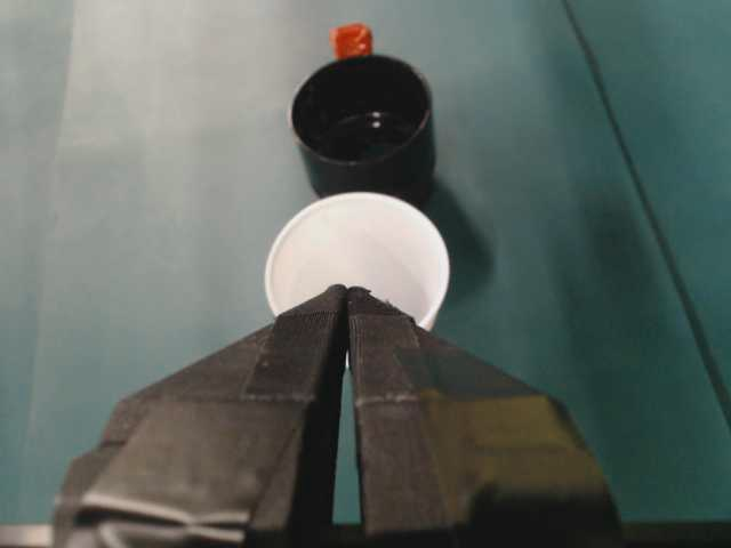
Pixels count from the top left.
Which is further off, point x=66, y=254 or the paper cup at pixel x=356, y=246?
Point x=66, y=254 sits farther back.

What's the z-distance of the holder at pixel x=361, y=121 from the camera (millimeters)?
The holder at pixel x=361, y=121 sits about 408 mm away.

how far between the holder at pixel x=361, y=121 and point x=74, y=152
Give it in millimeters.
I'd say 188 mm.

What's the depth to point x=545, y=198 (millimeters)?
About 391 mm from the camera.

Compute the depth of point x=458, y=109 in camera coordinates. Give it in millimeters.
Close to 428 mm.

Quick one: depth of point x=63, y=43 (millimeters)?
503 mm.

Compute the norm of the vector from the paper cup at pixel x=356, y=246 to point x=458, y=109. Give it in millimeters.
Roughly 140 mm in a straight line.

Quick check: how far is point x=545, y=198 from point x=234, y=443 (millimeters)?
approx 353 mm

